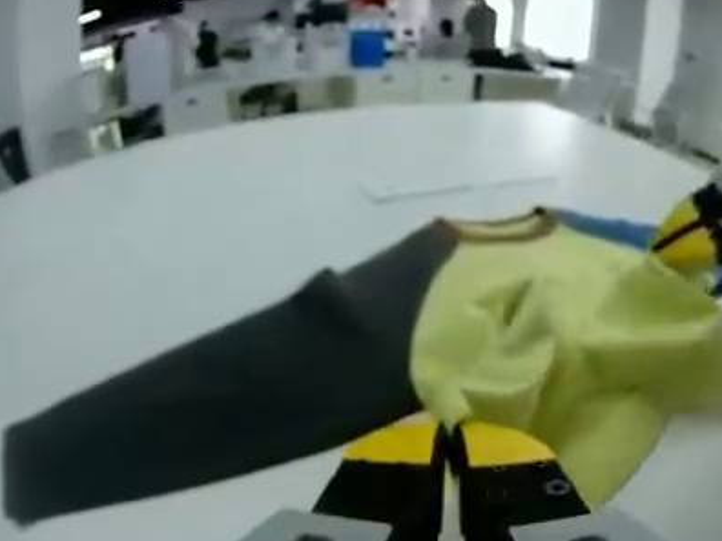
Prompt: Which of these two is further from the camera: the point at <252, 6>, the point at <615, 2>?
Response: point at <252, 6>

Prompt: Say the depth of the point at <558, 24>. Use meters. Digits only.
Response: 4.101

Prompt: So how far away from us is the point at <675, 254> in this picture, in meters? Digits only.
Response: 0.191

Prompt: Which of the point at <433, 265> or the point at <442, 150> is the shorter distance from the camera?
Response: point at <433, 265>

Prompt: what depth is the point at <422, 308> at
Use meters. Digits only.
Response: 0.287

